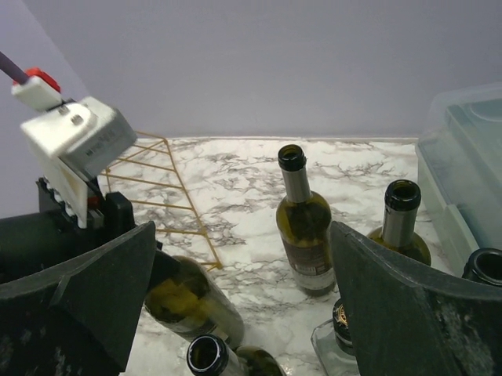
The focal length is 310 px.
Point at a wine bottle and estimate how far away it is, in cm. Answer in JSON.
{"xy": [303, 213], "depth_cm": 37.5}
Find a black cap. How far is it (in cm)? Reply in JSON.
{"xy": [403, 196], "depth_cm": 26.2}
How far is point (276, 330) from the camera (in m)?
0.493
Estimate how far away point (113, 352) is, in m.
0.105
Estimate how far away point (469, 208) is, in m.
0.392
